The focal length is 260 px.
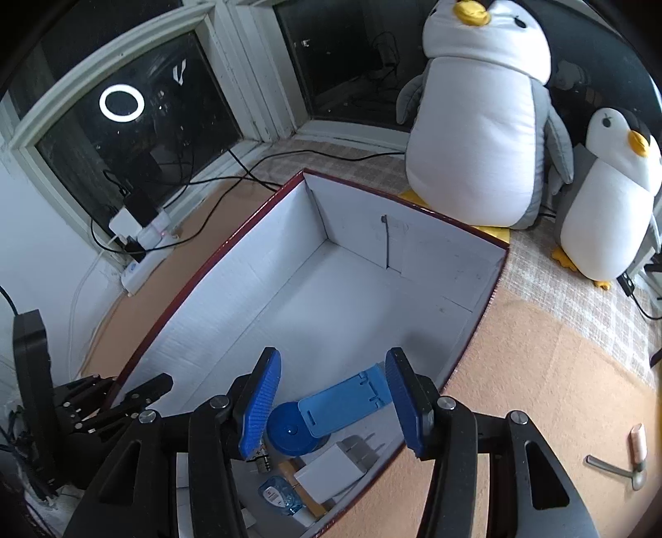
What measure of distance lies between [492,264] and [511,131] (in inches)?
5.17

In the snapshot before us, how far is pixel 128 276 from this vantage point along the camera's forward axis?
331mm

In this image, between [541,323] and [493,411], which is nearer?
[493,411]

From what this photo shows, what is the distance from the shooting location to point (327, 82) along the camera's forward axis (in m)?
0.377

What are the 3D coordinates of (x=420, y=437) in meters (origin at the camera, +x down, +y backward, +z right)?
(0.045, -0.064, 0.027)

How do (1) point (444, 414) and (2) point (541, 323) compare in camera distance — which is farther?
(2) point (541, 323)

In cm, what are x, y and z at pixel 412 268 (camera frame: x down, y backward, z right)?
(-1.8, -23.3, 7.6)

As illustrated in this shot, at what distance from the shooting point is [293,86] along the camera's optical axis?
391mm

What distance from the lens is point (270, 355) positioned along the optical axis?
0.354 ft

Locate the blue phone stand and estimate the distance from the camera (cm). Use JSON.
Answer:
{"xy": [327, 410], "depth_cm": 19.1}

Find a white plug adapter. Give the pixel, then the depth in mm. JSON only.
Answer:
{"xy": [331, 472], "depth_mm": 157}

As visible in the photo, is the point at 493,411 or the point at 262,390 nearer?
the point at 262,390

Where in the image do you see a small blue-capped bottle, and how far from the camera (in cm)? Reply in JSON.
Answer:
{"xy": [279, 499], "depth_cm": 15.3}

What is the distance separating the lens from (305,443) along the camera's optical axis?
18.0 cm

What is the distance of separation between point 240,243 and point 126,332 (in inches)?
11.57

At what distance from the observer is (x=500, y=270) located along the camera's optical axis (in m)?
0.131

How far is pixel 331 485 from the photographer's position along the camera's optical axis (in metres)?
0.151

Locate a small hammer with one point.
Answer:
[639,448]

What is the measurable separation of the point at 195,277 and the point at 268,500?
7.72 inches

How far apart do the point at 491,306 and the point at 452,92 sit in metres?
0.210

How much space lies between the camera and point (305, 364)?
0.755 feet
